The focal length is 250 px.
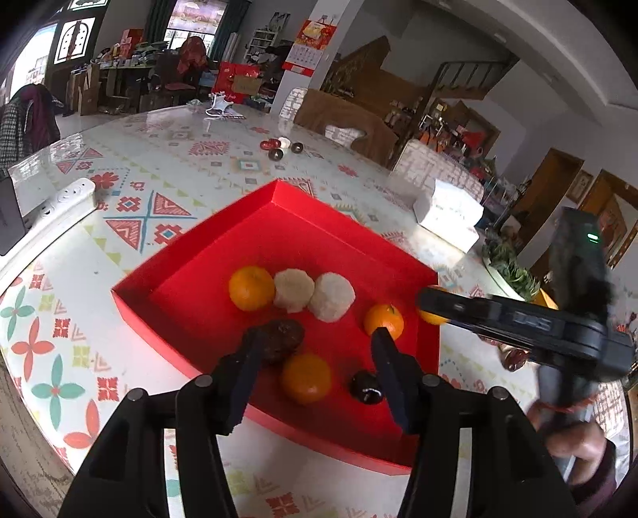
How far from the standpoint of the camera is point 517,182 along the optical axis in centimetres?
294.5

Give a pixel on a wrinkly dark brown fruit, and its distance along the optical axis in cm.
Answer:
[281, 337], 15.5 cm

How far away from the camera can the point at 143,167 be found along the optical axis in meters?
0.265

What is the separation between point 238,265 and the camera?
213 mm

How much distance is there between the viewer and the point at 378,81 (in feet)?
10.128

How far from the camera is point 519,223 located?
2.731 meters

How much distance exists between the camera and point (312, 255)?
26.2 centimetres

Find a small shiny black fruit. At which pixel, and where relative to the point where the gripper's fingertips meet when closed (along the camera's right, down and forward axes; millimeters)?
(366,387), offset (34, 47, 23)

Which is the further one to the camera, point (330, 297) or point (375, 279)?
point (375, 279)

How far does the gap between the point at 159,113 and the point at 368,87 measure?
12.512ft

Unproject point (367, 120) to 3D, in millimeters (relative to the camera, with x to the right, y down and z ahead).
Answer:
(188, -561, 794)

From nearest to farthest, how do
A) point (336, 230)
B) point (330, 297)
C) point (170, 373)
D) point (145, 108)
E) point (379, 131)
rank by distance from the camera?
point (170, 373)
point (330, 297)
point (336, 230)
point (379, 131)
point (145, 108)

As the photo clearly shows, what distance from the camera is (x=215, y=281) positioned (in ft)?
0.628

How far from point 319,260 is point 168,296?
6.08 inches

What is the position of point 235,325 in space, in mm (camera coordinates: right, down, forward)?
(-62, 42, 173)

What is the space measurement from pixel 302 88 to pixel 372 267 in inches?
34.70

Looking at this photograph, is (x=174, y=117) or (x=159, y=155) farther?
(x=174, y=117)

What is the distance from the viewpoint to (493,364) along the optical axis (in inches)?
10.08

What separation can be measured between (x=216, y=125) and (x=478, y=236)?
636 mm
